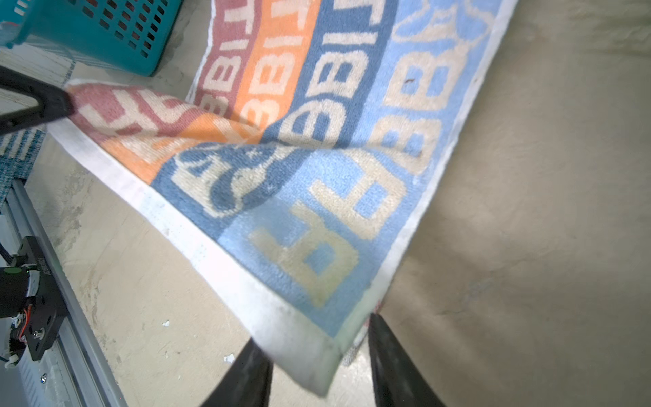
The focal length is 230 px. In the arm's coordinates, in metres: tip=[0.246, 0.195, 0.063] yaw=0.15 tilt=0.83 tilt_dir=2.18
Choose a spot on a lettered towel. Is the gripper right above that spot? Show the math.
Lettered towel: pixel (283, 173)
Where the gripper would land: (319, 331)
Error right in the picture ≈ -0.021 m
Error up in the picture ≈ 0.069 m
Picture right, in the arm's axes = (cos(yaw), sin(yaw)) = (cos(0.15), sin(0.15)) = (0.989, 0.149)
Picture up, in the arm's axes = (-sin(yaw), cos(yaw)) = (-0.149, 0.989)
Move = error right × picture right + error up × picture up = -0.021 × (0.989, 0.149) + 0.069 × (-0.149, 0.989) = (-0.031, 0.065) m
Target = tip + move = (0.246, 0.195) + (-0.031, 0.065) = (0.215, 0.260) m
Distance to move = √((-0.031)² + 0.065²) = 0.072 m
Lined up (within 0.02 m)? 0.072 ≥ 0.02, so no
